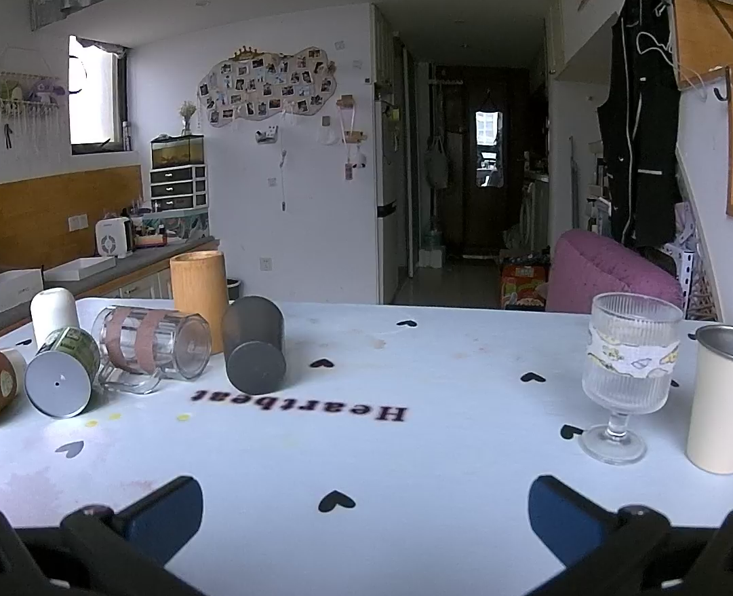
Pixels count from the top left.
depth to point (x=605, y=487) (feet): 1.0
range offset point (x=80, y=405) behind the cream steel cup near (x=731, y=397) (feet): 0.5
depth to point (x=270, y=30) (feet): 9.1
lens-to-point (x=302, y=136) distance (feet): 9.6
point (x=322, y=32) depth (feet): 9.0
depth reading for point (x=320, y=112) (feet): 9.4
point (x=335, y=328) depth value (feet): 2.2
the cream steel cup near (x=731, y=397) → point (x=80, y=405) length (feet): 1.9
